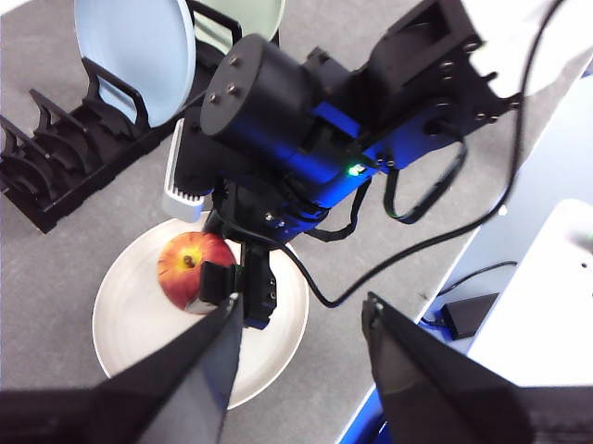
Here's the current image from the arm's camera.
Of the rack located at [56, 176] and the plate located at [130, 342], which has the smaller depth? the plate
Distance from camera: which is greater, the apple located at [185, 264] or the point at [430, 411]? the apple located at [185, 264]
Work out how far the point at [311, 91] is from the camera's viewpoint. 21.2 cm
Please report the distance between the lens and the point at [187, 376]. 8.5 cm
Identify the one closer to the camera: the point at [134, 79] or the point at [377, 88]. the point at [377, 88]
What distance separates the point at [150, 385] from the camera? 8.0 cm
